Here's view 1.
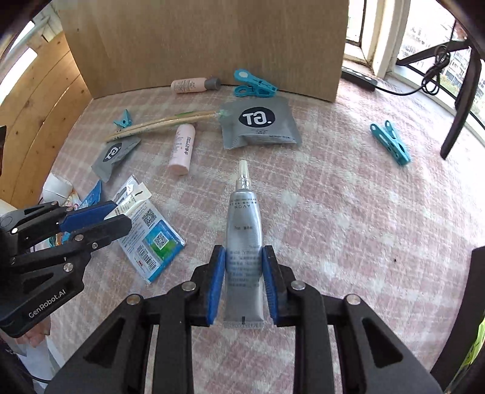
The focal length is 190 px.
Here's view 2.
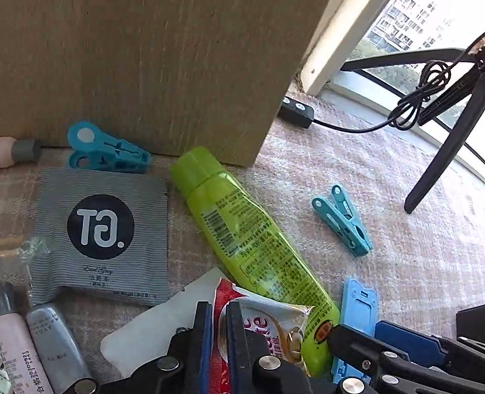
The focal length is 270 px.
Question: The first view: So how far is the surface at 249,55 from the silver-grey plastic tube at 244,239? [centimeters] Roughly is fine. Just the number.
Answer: 19

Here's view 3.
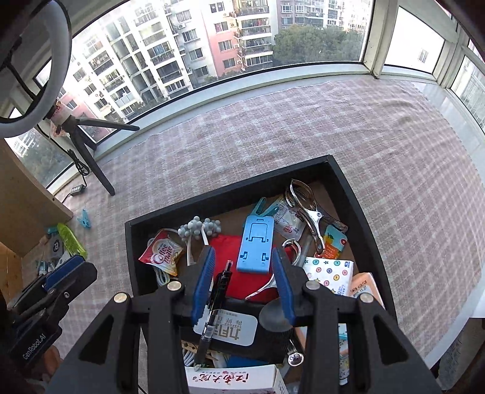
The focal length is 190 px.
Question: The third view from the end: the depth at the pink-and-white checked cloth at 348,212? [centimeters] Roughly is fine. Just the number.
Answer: 14

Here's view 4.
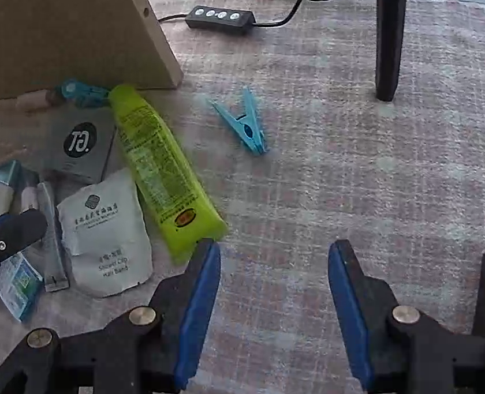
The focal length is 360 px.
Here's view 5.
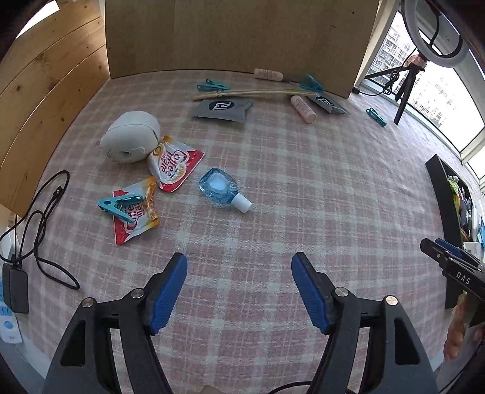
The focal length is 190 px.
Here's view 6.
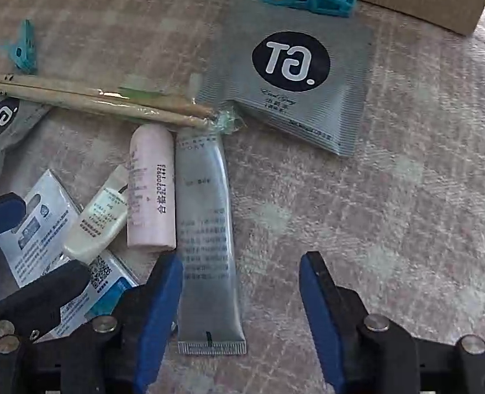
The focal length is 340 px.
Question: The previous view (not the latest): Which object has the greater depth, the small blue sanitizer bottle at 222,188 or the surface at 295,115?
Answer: surface at 295,115

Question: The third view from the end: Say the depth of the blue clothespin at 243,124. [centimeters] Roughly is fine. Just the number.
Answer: 24

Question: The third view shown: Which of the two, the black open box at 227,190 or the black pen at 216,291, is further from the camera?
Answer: black open box

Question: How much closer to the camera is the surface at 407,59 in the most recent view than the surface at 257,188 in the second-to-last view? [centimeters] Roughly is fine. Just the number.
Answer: 6

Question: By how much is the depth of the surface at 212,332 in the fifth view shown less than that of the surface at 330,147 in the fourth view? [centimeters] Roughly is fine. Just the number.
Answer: 10

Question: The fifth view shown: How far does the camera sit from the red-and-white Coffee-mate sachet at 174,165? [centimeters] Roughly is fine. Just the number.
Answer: 20

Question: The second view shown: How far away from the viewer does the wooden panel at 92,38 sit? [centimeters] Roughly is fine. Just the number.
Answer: 10

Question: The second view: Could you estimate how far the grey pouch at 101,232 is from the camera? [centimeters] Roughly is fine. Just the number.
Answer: 13

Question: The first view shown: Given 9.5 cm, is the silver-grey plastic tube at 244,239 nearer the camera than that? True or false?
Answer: false

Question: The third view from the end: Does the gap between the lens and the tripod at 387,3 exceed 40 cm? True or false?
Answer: false

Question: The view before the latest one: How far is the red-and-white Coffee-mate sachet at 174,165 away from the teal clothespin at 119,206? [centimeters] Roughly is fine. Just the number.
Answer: 8

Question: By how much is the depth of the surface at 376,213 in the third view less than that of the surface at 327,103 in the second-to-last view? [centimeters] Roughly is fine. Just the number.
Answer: 4

